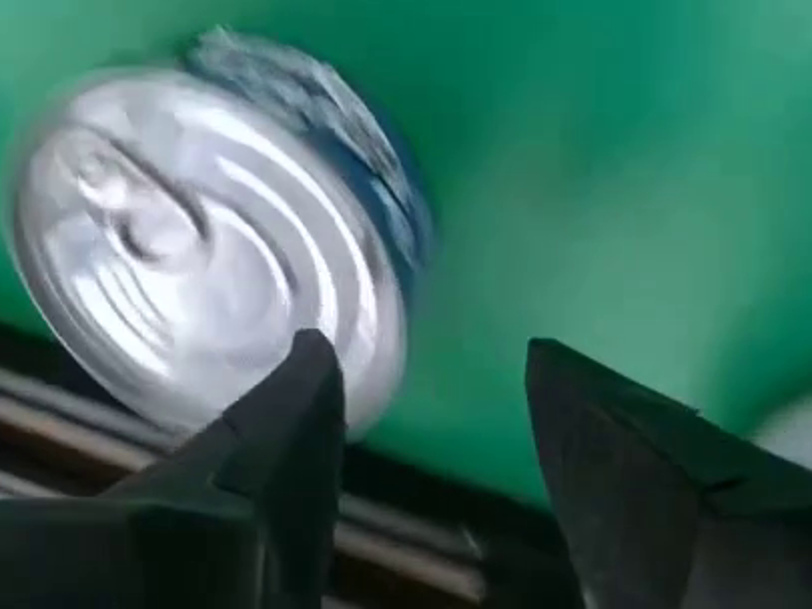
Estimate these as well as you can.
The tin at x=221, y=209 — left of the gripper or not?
Yes.
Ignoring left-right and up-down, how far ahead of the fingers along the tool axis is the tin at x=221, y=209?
~1.3 cm.
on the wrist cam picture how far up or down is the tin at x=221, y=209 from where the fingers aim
Up by 2.3 cm.
